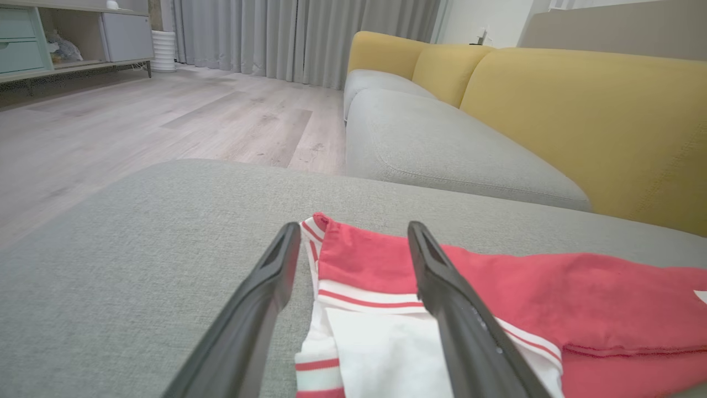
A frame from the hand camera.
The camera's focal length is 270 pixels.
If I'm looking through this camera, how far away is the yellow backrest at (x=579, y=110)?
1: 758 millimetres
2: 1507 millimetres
1
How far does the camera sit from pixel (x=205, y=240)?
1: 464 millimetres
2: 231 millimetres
2
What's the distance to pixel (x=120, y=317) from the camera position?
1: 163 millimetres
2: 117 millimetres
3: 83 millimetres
1
